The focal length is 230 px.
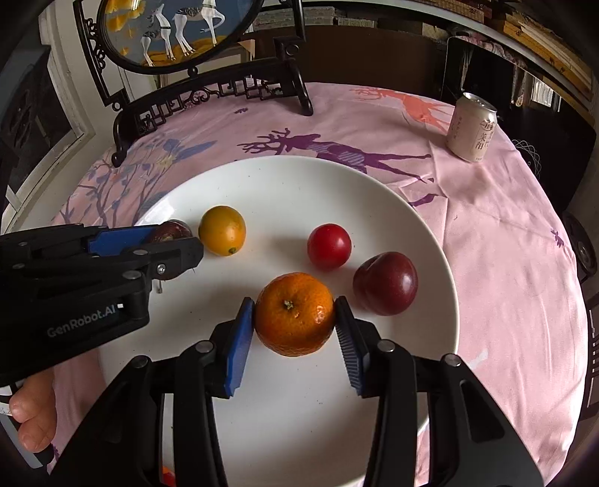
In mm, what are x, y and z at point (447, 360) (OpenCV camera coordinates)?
(56, 43, 64)

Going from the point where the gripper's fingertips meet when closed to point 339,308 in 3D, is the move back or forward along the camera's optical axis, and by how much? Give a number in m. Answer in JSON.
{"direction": "back", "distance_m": 0.020}

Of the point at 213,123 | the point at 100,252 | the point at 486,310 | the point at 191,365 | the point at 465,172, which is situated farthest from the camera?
the point at 213,123

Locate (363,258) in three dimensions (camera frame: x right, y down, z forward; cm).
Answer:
(5.0, 1.0, 16.6)

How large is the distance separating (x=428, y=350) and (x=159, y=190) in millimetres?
316

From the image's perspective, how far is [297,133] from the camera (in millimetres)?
286

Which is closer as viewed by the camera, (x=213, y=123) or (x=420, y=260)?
(x=420, y=260)

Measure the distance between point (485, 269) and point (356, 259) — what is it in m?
0.122

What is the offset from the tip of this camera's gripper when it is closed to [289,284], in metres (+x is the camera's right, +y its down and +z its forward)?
(-0.004, -0.016, -0.014)

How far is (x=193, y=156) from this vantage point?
0.278 meters

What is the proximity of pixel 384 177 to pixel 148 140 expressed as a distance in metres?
0.426

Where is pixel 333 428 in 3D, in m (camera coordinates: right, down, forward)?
(0.021, 0.107, 0.102)

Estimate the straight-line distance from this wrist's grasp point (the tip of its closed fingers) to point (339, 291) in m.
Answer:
0.038

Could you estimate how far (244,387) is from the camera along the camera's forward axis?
123 mm

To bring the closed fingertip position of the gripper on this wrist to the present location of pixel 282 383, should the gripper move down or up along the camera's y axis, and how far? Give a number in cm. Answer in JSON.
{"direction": "down", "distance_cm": 4.9}

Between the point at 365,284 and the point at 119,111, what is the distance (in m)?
0.521

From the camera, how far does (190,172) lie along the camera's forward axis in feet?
0.839

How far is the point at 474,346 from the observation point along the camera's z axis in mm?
120

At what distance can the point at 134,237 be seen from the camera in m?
0.125

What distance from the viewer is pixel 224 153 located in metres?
0.270

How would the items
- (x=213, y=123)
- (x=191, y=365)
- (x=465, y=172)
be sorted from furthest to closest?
(x=213, y=123), (x=465, y=172), (x=191, y=365)

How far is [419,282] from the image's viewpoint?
13.6 centimetres

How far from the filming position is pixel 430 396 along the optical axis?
6.1cm

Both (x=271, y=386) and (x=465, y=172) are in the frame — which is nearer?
(x=271, y=386)

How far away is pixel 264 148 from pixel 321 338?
0.779ft

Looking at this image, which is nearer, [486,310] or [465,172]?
[486,310]

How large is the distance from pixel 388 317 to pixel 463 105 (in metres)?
0.285
